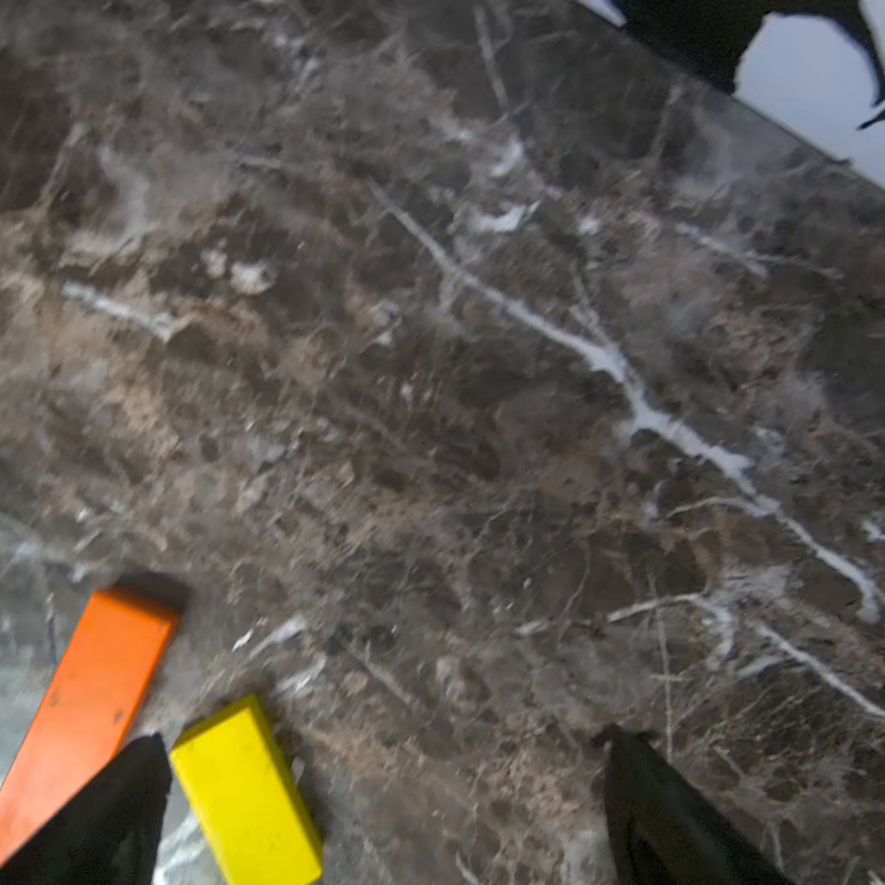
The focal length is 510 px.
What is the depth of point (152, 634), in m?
0.176
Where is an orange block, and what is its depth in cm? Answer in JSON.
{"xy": [121, 636], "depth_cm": 17.4}
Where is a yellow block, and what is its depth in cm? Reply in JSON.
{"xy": [233, 772], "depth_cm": 17.7}
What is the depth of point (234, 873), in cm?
17.5
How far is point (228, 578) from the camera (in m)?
0.194
